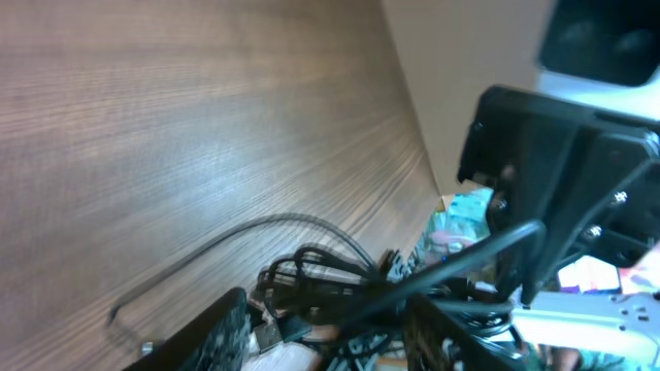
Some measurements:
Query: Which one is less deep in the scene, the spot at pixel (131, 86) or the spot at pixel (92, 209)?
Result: The spot at pixel (92, 209).
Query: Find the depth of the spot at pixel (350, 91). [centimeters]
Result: 62.5 centimetres.
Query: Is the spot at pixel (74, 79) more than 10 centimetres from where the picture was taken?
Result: Yes.
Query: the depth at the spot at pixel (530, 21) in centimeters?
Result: 72.1 centimetres.
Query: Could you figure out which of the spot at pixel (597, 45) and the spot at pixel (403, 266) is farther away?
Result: The spot at pixel (403, 266).
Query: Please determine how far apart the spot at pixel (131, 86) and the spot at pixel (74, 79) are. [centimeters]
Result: 4.3 centimetres.
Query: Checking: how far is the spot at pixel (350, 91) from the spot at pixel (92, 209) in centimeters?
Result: 47.4 centimetres.
